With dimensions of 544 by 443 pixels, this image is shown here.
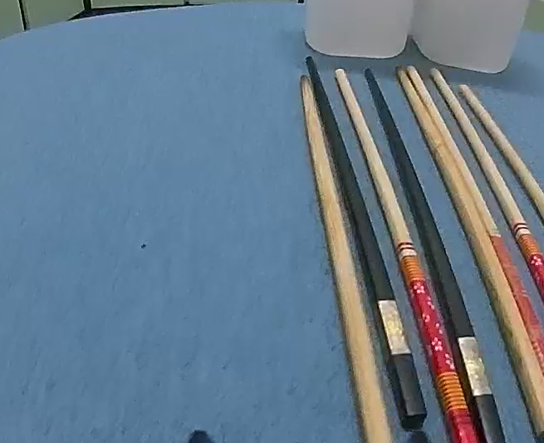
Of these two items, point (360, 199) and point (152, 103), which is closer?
point (360, 199)

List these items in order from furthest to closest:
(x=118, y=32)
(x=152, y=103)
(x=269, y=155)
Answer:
(x=118, y=32) → (x=152, y=103) → (x=269, y=155)

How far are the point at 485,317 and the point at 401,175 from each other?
0.253 ft

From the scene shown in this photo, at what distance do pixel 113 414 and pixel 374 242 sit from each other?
0.102 m

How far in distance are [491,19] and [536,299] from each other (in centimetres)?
21.3

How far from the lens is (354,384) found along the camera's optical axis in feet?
0.445

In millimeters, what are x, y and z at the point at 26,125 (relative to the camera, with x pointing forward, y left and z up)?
(257, 134, 58)

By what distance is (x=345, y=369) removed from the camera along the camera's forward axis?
0.458 ft

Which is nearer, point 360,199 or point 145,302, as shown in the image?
point 145,302

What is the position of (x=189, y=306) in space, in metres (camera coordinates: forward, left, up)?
(0.158, 0.026, -0.026)

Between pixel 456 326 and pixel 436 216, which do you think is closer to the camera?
pixel 456 326

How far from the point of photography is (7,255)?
179 mm

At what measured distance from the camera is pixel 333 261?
169 mm

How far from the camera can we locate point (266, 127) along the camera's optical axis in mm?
244

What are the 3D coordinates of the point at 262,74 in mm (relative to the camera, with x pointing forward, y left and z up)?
(293, 7, 87)

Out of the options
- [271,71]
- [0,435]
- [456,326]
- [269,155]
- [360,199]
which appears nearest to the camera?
[0,435]

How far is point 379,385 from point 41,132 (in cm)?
21.4

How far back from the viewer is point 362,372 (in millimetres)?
134

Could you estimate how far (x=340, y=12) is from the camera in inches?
11.75

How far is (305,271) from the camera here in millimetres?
170

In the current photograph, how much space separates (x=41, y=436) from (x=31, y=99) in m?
0.227

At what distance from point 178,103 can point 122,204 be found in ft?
0.284

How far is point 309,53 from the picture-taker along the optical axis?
12.59 inches
